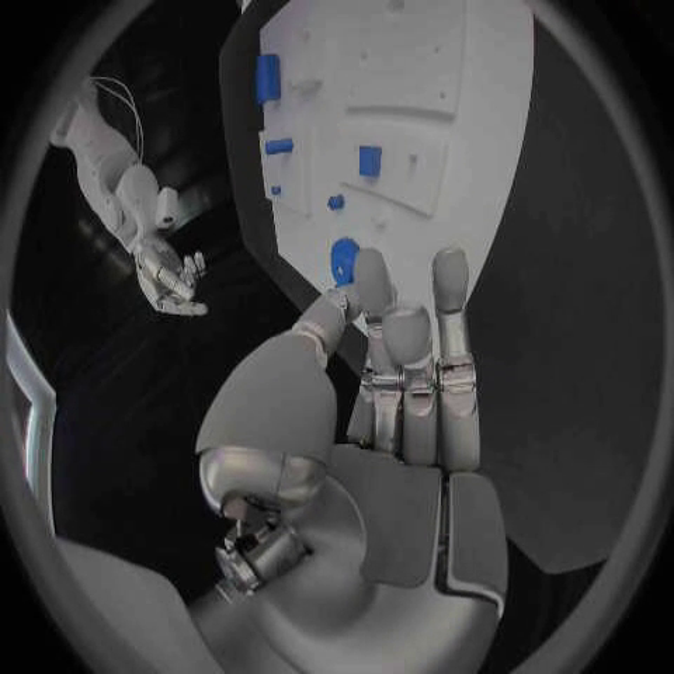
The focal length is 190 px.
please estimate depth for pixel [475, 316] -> 15.1 centimetres.
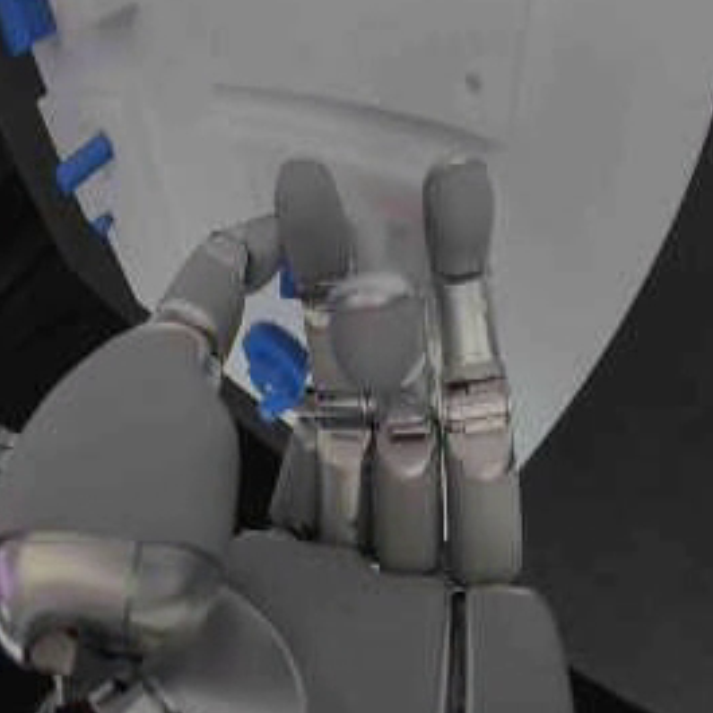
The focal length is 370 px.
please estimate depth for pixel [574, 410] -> 14.0 centimetres.
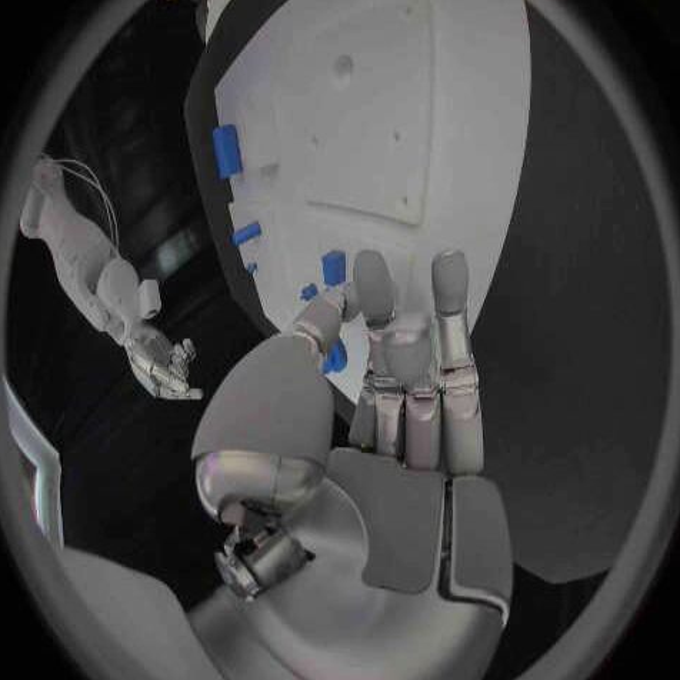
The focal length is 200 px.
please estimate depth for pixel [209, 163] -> 32.3 centimetres.
